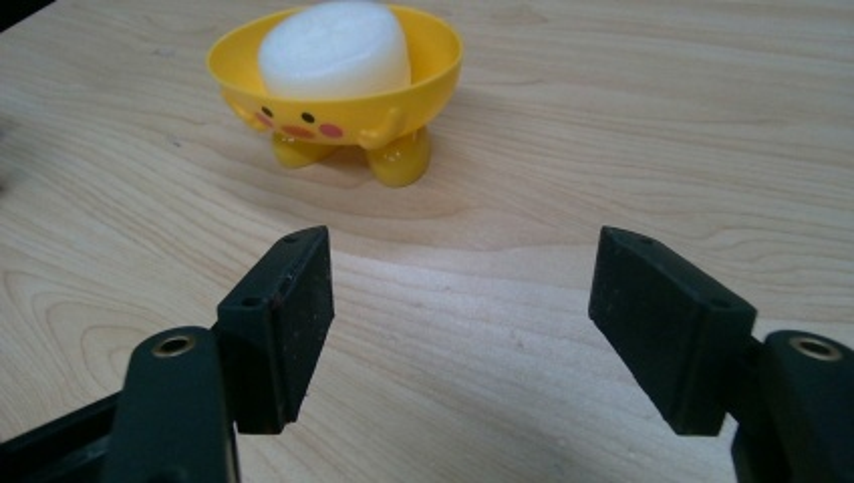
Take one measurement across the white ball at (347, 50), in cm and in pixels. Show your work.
Real size ≈ 6.1 cm
Edge pixels: (260, 50), (405, 50)
Size in the image = 405 - 260 = 145 px
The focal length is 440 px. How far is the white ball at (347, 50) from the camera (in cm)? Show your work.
Depth = focal length × real size / size in the image = 440 × 6.1 / 145 = 18.5 cm
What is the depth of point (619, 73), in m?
0.237
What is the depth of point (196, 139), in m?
0.266
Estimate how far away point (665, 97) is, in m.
0.220
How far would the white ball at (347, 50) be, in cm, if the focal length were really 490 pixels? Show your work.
Depth = focal length × real size / size in the image = 490 × 6.1 / 145 = 20.6 cm
